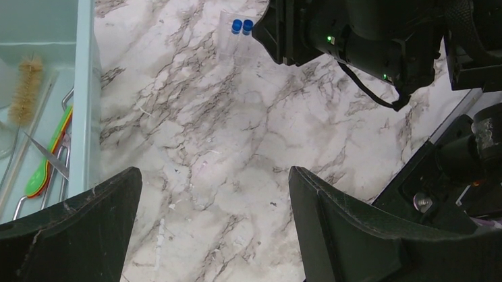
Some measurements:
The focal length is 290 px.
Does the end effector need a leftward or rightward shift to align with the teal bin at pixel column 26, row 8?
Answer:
left
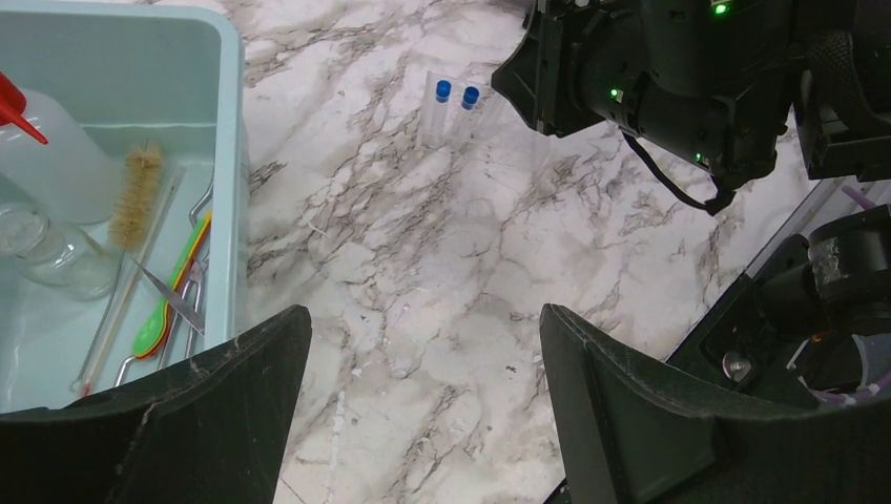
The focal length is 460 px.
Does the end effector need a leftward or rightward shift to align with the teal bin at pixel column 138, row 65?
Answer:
left
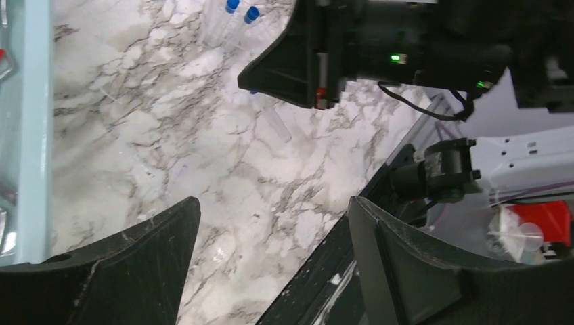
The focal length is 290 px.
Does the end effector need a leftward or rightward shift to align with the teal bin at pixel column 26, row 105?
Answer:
left
